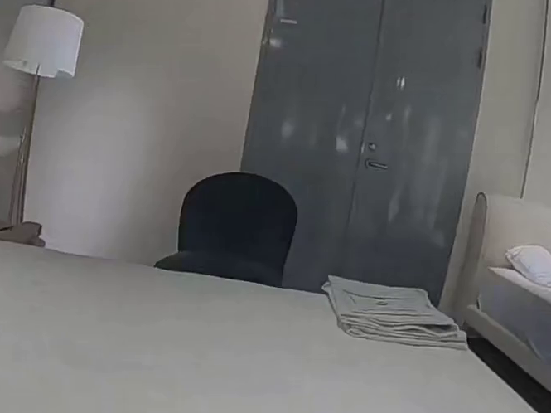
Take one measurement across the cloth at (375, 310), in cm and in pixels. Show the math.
Actual size ≈ 30.5 cm
Edge pixels: (330, 304), (455, 323)
Size in the image = sqrt((455 - 330)^2 + (323 - 304)^2) = 126 px
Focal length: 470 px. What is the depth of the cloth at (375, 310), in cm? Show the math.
Distance from the camera = focal length * actual size / size in the image = 470 * 30.5 / 126 = 113.8 cm
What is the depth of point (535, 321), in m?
2.048
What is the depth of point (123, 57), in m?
2.591
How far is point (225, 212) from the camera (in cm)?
194.6
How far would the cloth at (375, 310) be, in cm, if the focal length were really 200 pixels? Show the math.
Distance from the camera = focal length * actual size / size in the image = 200 * 30.5 / 126 = 48.4 cm
